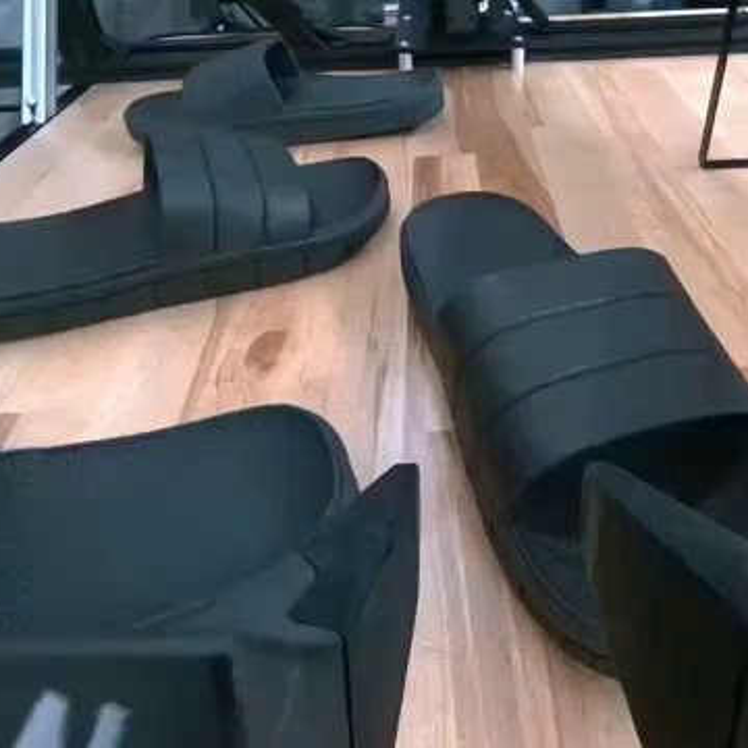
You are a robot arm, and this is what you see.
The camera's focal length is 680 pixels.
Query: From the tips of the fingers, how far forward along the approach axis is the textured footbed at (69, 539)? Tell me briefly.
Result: 7.8cm in the pointing direction.
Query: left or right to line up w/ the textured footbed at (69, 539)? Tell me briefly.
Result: For the textured footbed at (69, 539), it's left.
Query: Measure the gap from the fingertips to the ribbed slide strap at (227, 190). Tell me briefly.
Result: roughly 27.5cm
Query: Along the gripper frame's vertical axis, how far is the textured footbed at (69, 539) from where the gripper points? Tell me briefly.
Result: Move the gripper 6.4cm down.
